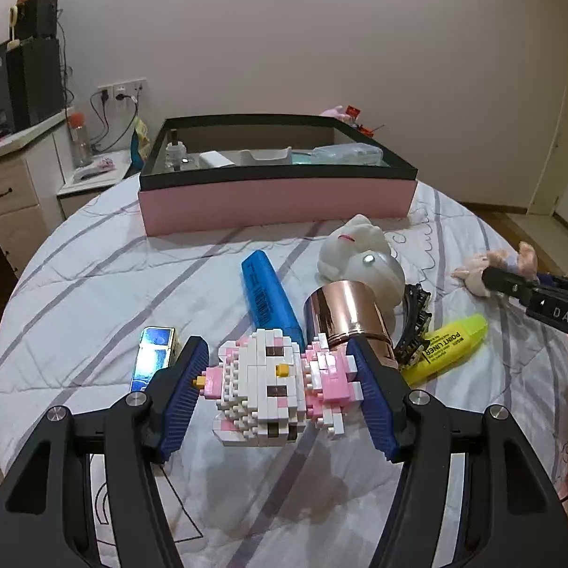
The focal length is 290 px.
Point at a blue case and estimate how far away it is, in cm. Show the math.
Location: (269, 296)
Opposite edges: (249, 314), (287, 297)
Size in the image = √((287 − 249)² + (314 − 297)²) = 42 px
Physical size ≈ 2.6 cm
Depth = focal length × physical size ÷ size in the image = 290 × 2.6 ÷ 42 = 18.0 cm
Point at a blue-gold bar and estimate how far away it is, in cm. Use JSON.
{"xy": [154, 355], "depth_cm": 14.3}
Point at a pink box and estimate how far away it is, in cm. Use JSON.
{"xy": [276, 202], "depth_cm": 25.4}
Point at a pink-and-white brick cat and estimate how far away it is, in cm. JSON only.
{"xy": [276, 389], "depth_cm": 8.8}
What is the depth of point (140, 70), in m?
0.958
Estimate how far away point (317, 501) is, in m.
0.098
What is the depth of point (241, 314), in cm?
18.5
